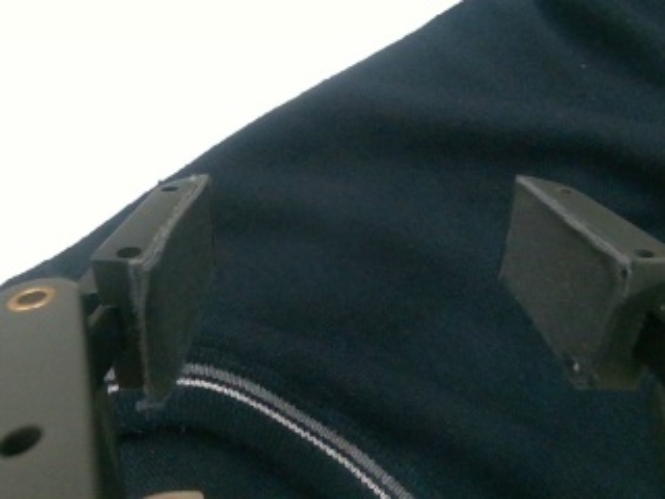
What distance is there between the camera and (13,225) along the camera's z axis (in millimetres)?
224

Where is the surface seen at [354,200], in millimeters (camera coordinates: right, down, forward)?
(10, -23, 210)

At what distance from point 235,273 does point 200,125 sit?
109mm

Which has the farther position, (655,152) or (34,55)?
(34,55)

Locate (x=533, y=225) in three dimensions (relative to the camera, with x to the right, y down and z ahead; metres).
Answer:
(0.045, -0.005, 0.101)

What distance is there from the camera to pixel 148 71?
0.285 m

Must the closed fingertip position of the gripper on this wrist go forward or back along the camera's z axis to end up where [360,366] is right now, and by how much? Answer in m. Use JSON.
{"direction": "forward", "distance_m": 0.066}

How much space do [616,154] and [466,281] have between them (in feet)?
0.346

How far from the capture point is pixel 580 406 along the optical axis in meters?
0.171

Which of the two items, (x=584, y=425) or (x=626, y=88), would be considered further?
(x=626, y=88)

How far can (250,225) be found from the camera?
0.207 m

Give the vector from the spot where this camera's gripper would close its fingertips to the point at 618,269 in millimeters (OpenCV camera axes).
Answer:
(45, 8, -30)

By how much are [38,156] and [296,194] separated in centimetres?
15.3

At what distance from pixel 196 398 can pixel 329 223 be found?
90mm

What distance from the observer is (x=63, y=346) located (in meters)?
0.063

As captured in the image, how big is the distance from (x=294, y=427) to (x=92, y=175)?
0.174 meters

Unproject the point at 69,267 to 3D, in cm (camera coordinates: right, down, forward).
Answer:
(-10.6, 0.7, 18.1)

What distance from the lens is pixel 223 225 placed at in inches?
8.20

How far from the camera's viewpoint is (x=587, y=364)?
86 mm

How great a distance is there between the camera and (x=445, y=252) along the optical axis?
0.651 feet

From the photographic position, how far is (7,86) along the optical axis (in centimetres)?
28.0

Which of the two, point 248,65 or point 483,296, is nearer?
point 483,296

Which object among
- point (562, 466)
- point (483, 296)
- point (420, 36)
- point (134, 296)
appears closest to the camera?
point (134, 296)

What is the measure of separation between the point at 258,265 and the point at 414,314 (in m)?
0.070

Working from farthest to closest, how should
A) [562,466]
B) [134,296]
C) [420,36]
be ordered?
[420,36]
[562,466]
[134,296]

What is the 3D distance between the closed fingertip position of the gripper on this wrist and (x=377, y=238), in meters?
0.093

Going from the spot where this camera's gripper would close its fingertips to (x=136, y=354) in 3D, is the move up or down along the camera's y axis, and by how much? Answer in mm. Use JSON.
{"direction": "down", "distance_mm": 24}
